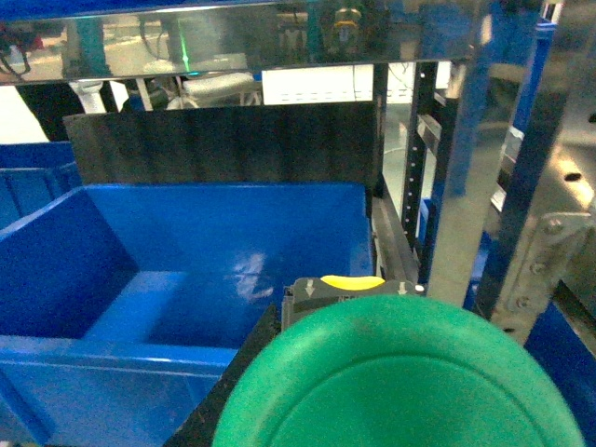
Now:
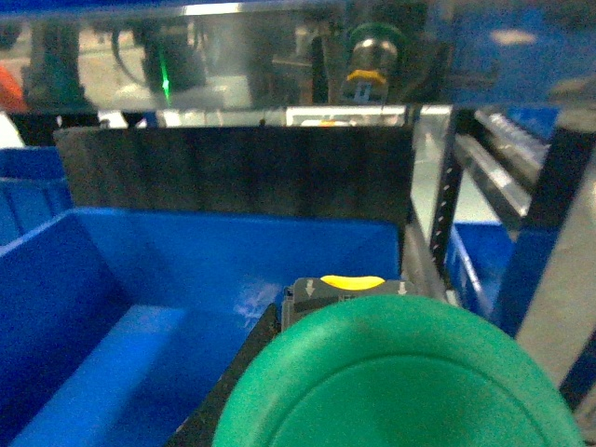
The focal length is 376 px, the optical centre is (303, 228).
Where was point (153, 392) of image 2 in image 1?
[164, 335]
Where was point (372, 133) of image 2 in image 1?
[342, 108]
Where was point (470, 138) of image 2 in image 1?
[428, 116]
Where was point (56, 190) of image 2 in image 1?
[56, 176]
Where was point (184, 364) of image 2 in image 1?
[189, 314]
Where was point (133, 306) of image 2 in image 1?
[140, 273]
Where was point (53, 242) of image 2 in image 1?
[68, 214]
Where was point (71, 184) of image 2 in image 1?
[80, 164]
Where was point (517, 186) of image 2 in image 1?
hidden
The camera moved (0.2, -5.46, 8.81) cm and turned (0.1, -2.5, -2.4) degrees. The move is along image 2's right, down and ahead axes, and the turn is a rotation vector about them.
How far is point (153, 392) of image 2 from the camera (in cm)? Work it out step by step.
Same point in image 1: (164, 335)
Lens distortion: small
Without the rotation = (164, 335) rotated by (-0.1, 2.5, 2.4) degrees = (178, 329)
Shift in y = 329 − 392 = -63 px
Pixels from centre = 329 − 228 = 101 px
Depth = (focal length × move down − pixels from centre × move ahead) ÷ shift = (376 × (-5.46) − 101 × 8.81) ÷ (-63) = (-2052.96 − 889.81) ÷ (-63) = -2942.77 ÷ (-63) = 46.7 cm
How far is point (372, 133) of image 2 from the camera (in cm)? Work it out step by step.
Same point in image 1: (342, 108)
Lens distortion: small
Without the rotation = (342, 108) rotated by (-0.1, 2.5, 2.4) degrees = (364, 110)
Shift in y = 110 − 133 = -23 px
Pixels from centre = 110 − 228 = -118 px
Depth = (focal length × move down − pixels from centre × move ahead) ÷ shift = (376 × (-5.46) − (-118) × 8.81) ÷ (-23) = (-2052.96 − (-1039.58)) ÷ (-23) = -1013.38 ÷ (-23) = 44.1 cm
